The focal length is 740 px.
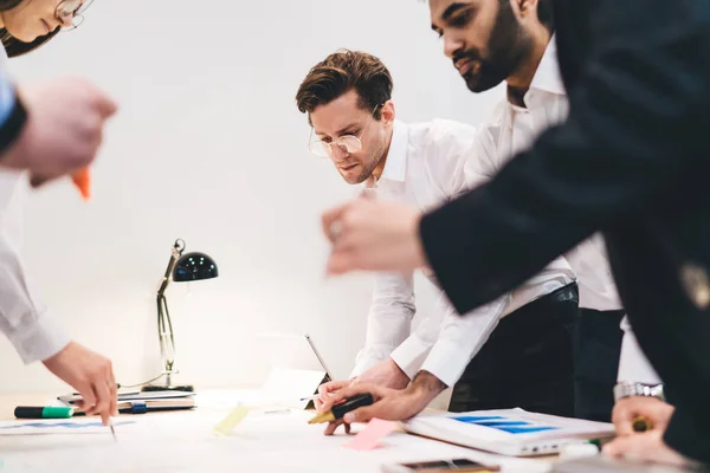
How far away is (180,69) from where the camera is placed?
3.02 meters

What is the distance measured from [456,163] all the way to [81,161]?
1.77 m

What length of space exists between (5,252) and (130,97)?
1589 millimetres

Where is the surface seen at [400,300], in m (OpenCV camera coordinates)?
(0.15, 0.21, 2.40)

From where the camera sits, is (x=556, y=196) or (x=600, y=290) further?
(x=600, y=290)

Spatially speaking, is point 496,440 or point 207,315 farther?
point 207,315

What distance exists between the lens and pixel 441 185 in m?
2.46

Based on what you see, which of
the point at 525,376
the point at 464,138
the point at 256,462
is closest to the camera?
the point at 256,462

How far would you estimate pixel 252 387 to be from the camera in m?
2.81

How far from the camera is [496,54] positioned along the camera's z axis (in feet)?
5.15

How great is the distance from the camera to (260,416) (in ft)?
5.93

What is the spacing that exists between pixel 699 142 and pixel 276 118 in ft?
8.59

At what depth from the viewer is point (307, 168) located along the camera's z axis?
316 cm

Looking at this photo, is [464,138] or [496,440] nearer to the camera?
[496,440]

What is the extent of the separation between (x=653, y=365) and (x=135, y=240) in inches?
96.7

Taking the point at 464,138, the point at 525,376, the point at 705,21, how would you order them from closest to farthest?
the point at 705,21
the point at 525,376
the point at 464,138

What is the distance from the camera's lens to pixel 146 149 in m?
2.95

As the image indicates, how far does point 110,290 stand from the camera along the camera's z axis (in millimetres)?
2852

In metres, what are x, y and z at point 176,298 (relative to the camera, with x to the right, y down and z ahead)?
(-0.71, 0.25, 2.94)

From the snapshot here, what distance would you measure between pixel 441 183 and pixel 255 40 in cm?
118

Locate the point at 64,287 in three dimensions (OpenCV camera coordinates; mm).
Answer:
(-1098, 195, 2801)

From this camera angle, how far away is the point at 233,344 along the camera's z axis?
298cm

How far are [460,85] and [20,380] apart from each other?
220 centimetres
